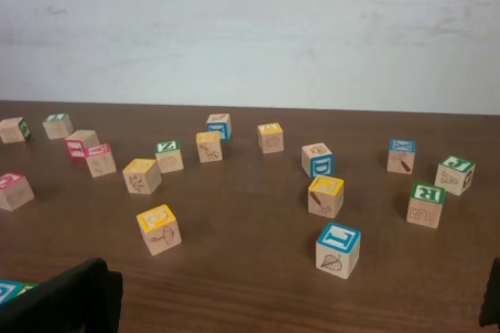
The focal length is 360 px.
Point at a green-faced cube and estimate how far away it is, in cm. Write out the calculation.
Location: (456, 168)
Endpoints: (437, 169), (471, 180)
Span in the image = √((471 - 437)² + (180 - 169)²) = 36 px
Real span ≈ 4.2 cm
Distance = focal length · real span / span in the image = 360 · 4.2 / 36 = 42.0 cm
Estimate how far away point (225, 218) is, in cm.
39.4
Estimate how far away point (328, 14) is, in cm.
56.6
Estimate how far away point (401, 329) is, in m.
0.271
